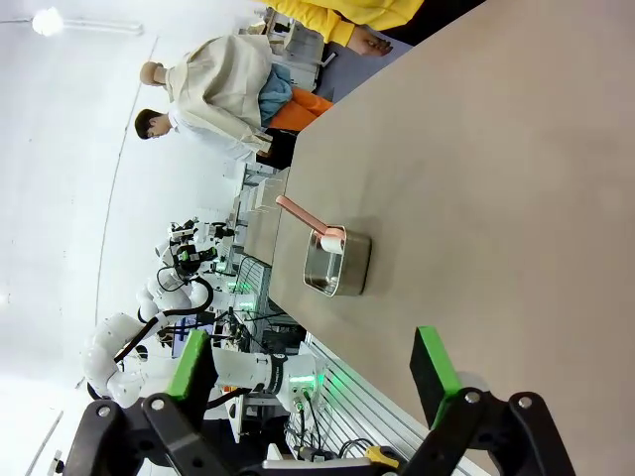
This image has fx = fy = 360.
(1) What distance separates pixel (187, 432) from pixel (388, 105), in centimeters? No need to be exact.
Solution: ~68 centimeters
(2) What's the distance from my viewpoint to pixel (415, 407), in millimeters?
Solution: That's 436 millimeters.
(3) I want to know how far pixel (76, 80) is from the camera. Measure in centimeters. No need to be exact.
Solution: Depth: 382 centimeters.
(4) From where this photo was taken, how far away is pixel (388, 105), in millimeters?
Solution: Roughly 659 millimeters.
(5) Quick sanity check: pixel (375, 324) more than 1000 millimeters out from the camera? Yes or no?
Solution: no
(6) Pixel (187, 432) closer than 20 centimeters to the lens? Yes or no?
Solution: yes
